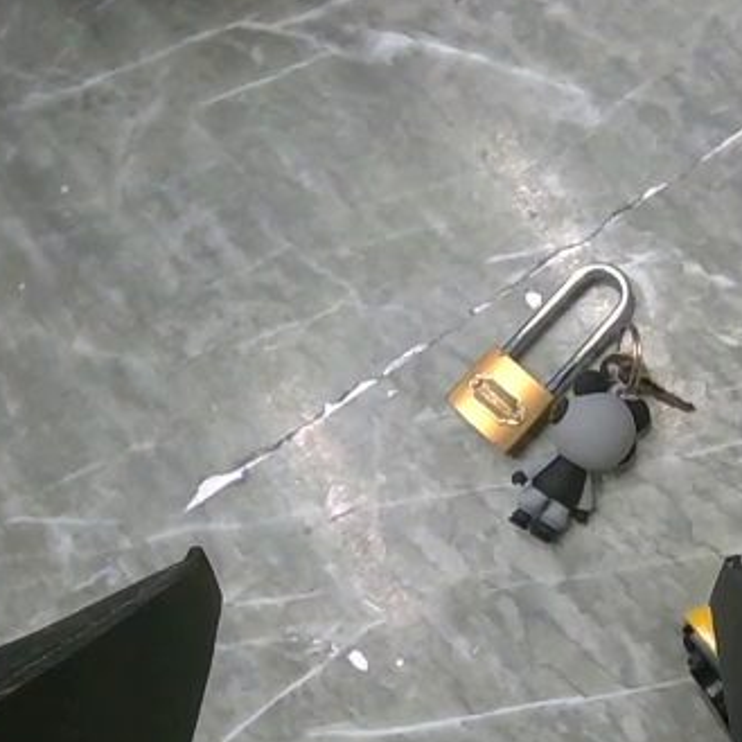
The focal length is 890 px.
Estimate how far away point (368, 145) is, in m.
0.340
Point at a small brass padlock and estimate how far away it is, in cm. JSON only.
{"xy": [499, 395], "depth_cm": 30.3}
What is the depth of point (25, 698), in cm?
9.1
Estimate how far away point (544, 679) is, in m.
0.300
